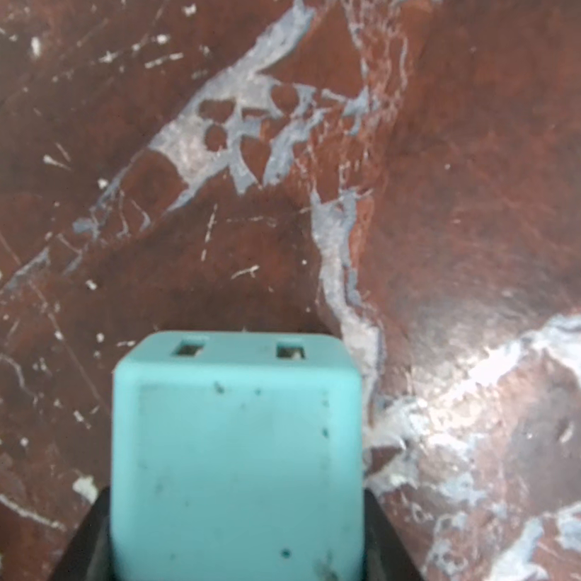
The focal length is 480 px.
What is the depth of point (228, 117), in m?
0.096
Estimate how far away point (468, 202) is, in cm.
9.3
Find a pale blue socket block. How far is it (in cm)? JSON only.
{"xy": [237, 410], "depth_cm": 7.4}
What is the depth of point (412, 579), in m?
0.070
